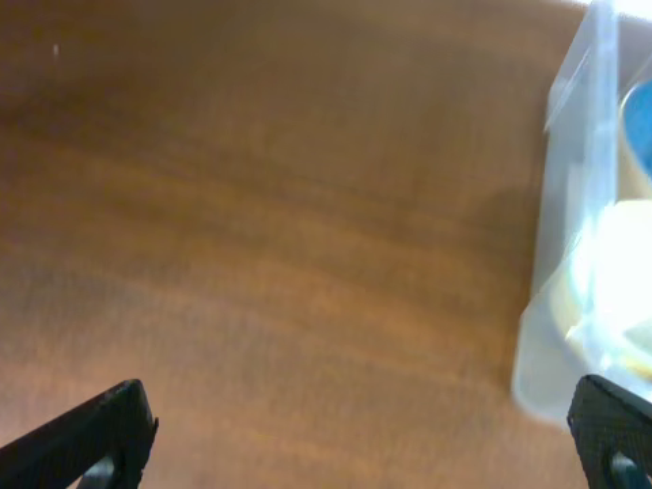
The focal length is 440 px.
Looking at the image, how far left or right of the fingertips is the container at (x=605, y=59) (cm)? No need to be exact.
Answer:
Right 16 centimetres
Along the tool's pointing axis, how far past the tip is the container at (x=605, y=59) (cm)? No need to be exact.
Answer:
26 centimetres
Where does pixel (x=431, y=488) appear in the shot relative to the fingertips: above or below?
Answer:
Below
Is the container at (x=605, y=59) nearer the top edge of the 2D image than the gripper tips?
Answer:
Yes
